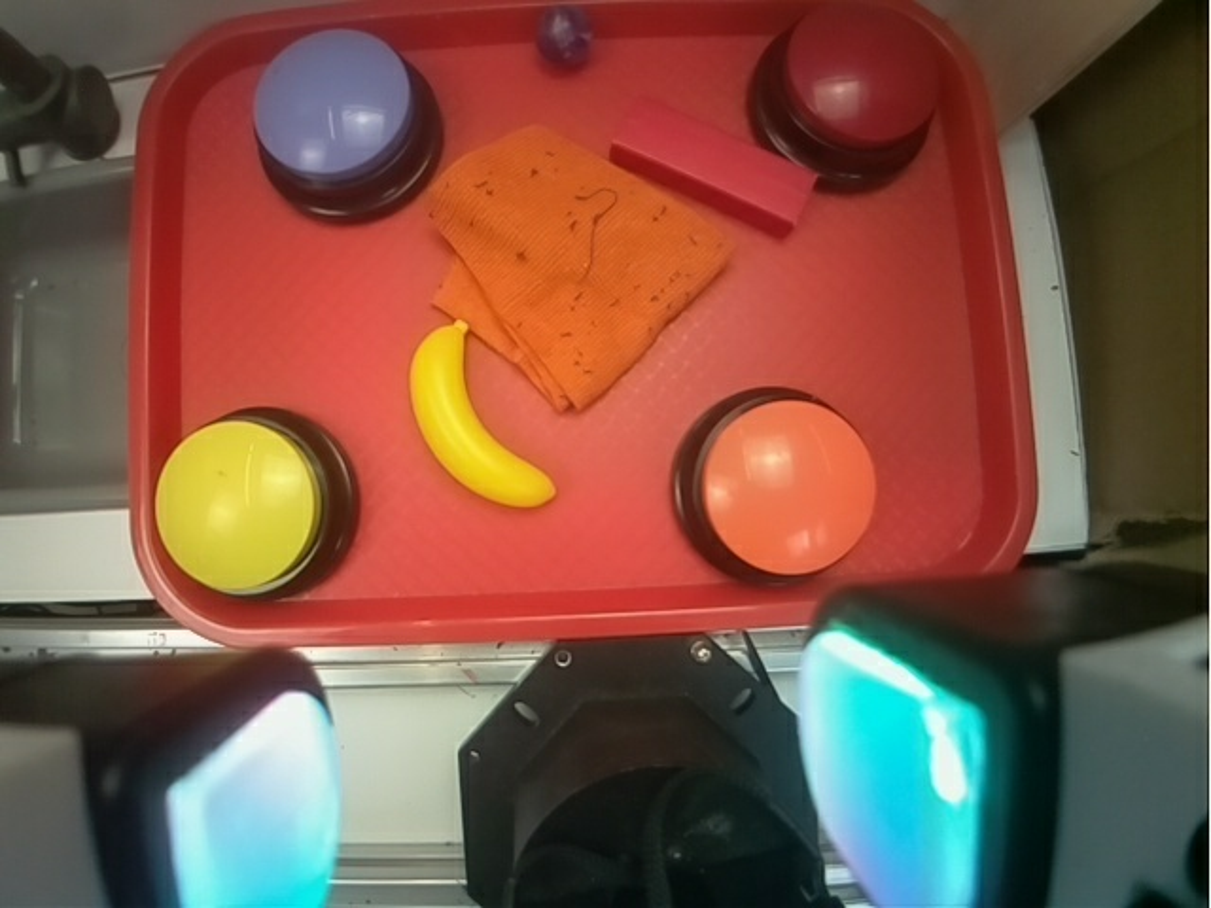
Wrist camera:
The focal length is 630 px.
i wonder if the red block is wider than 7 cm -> no
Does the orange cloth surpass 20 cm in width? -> no
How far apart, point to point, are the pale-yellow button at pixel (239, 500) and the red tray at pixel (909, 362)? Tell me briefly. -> 30.0 cm
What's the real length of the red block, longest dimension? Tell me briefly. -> About 8.8 cm, I think.
